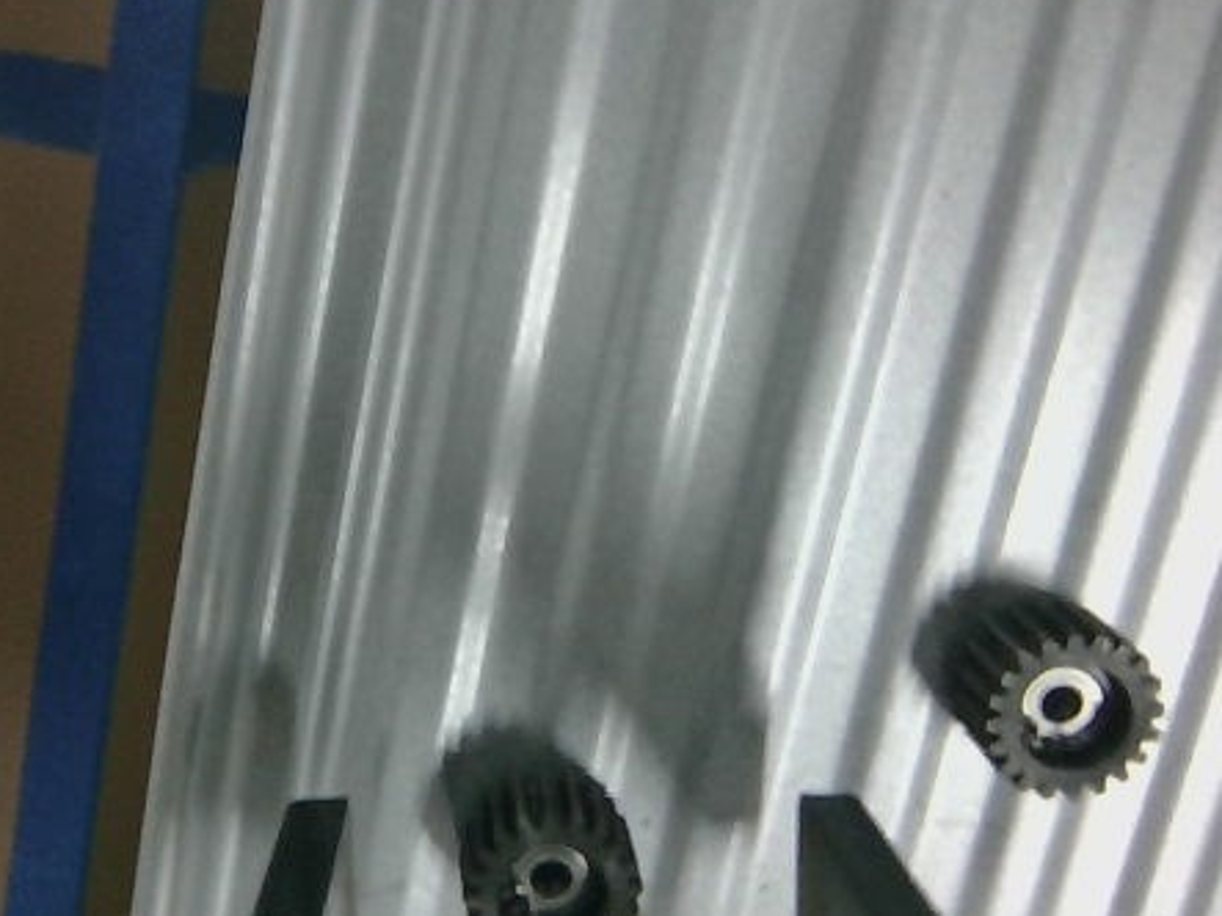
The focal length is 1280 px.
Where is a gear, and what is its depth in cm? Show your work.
Location: (1044, 685)
Endpoints: (980, 745), (1101, 624)
Apparent size = √((1101 − 980)² + (745 − 624)²) = 171 px
Actual size ≈ 2.0 cm
Depth = focal length × actual size ÷ apparent size = 1280 × 2.0 ÷ 171 = 15.0 cm
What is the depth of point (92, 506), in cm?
15.5
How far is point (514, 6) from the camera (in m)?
0.143
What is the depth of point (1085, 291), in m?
0.150
